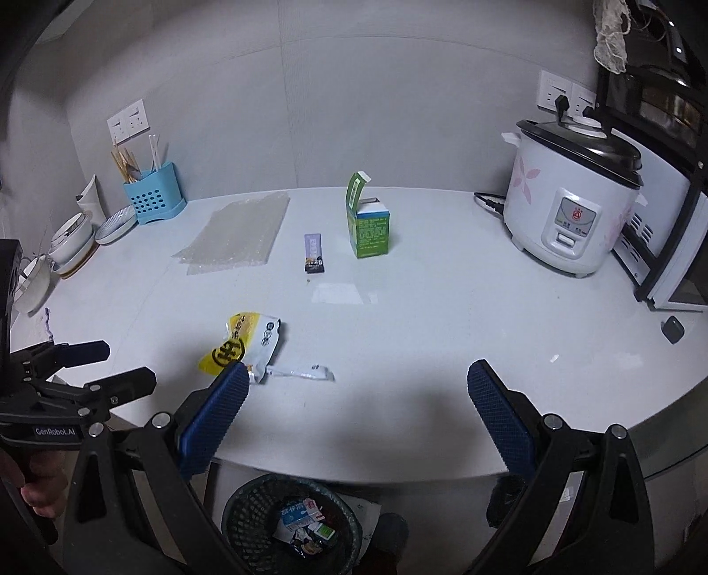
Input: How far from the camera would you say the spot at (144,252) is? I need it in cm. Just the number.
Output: 46.1
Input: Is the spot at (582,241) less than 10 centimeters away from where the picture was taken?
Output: no
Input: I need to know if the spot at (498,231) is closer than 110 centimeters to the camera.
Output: yes
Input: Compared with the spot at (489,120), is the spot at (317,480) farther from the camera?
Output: no
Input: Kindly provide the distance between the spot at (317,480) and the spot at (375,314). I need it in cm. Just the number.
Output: 20.2
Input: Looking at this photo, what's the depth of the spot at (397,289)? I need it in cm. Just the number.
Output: 36.0
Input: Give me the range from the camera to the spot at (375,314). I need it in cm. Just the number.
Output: 33.3
